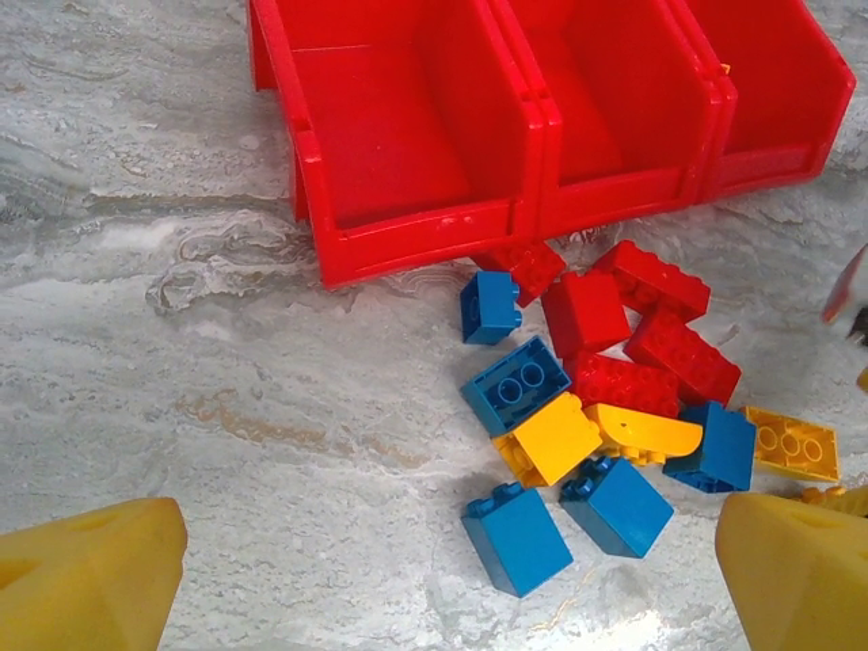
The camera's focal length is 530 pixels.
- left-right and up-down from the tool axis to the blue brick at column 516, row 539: 3.2 cm right and 12.0 cm down
